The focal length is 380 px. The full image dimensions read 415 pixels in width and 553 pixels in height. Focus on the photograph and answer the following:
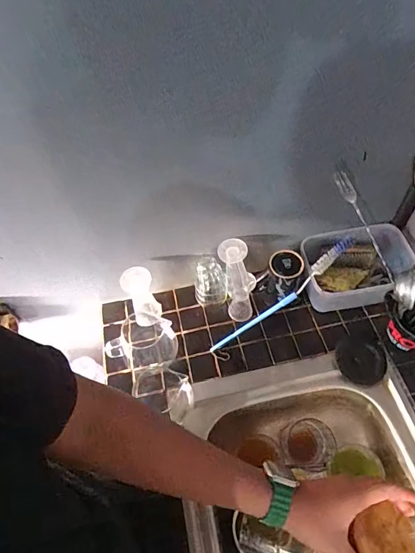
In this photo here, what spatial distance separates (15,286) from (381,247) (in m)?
0.704

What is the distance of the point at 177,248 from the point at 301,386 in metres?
0.332

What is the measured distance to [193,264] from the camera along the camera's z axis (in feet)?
2.341

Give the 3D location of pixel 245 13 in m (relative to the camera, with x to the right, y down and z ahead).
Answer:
(0.035, -0.237, 0.339)

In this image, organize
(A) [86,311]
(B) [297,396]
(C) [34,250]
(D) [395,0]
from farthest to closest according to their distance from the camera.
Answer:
1. (A) [86,311]
2. (B) [297,396]
3. (C) [34,250]
4. (D) [395,0]

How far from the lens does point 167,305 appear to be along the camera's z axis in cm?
82.5

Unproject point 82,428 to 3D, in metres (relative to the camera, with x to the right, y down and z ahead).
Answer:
(-0.121, 0.148, 0.374)

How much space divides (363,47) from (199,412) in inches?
23.24

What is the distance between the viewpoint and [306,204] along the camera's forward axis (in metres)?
0.670

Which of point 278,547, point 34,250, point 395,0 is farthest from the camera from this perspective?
point 34,250

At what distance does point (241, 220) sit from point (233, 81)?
0.273m

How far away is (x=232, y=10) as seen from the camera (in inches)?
12.69

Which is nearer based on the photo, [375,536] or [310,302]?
[375,536]

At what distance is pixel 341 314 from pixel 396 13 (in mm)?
490

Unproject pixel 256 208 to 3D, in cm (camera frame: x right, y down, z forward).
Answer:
(8.6, -11.9, 66.3)

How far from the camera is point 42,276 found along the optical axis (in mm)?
683

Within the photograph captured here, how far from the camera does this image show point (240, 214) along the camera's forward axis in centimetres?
66.8

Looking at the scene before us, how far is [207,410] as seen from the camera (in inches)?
26.31

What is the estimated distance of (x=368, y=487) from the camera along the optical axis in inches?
17.27

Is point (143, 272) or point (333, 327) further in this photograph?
point (333, 327)

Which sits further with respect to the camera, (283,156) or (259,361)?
(259,361)

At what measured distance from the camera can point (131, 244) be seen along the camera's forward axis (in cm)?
68.1

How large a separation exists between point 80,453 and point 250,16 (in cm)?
44.3
